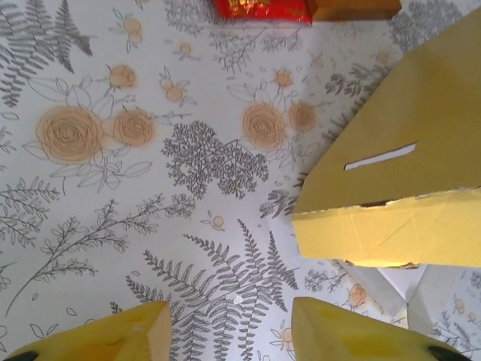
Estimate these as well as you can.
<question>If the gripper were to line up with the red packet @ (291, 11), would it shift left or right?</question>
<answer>right</answer>
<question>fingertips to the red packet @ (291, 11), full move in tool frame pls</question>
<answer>2.3 inches to the right; 3.8 inches up; 10.5 inches forward</answer>
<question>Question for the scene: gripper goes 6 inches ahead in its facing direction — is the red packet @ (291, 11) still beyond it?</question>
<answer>yes</answer>
